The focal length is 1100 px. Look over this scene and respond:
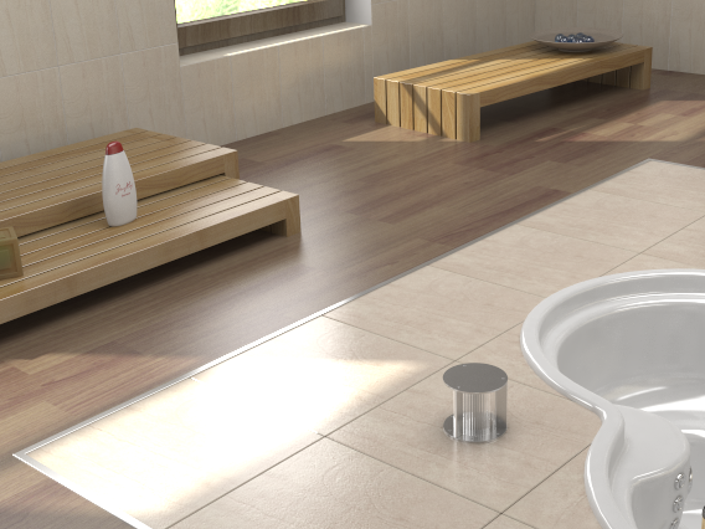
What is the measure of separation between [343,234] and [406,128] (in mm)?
1488

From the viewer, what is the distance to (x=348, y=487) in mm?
2372

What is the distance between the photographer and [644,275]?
133 inches

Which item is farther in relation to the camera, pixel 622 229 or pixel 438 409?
pixel 622 229

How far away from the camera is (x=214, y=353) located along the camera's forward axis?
119 inches

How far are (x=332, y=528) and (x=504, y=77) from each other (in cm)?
337

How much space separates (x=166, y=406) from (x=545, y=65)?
332 cm

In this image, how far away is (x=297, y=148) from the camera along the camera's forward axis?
16.3 ft

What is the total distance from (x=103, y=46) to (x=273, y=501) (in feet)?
8.85

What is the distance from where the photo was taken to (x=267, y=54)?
516cm

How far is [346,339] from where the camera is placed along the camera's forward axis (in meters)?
3.07

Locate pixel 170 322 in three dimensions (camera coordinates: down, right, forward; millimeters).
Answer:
(169, -531, 3227)

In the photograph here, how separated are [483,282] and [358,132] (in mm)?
1960

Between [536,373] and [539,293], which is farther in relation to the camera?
[539,293]

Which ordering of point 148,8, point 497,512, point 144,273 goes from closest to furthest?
point 497,512 → point 144,273 → point 148,8

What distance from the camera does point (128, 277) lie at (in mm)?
3573

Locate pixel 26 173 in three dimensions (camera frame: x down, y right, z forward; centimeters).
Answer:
(-33, -117, 397)

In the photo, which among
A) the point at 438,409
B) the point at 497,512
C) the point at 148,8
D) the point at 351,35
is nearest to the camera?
the point at 497,512

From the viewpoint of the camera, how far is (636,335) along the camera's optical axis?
3.37 metres

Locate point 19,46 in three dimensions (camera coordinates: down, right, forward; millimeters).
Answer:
(-830, -1270, 4208)

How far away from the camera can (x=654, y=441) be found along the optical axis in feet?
8.49

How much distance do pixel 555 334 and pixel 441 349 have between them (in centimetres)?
38

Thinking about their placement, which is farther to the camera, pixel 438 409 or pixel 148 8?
pixel 148 8
